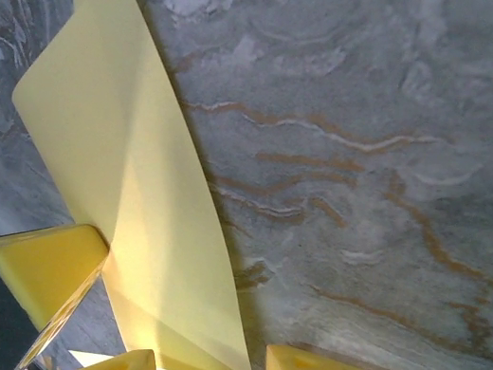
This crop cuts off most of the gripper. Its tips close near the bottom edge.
fingers -> the sheet at <139, 186>: lateral, vertical, depth?
Answer:
Move the gripper 2.2 cm to the left, 3.3 cm up and 4.0 cm forward.
